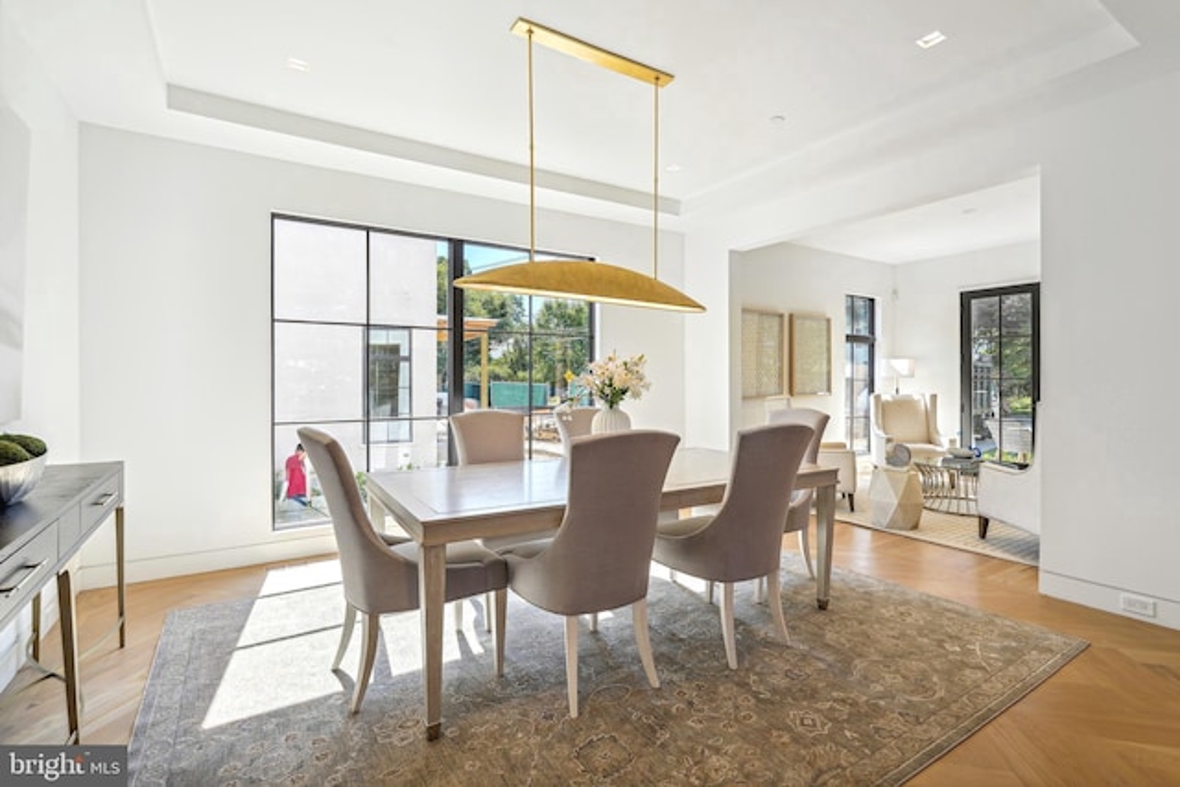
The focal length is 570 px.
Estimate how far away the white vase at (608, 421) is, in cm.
303.3
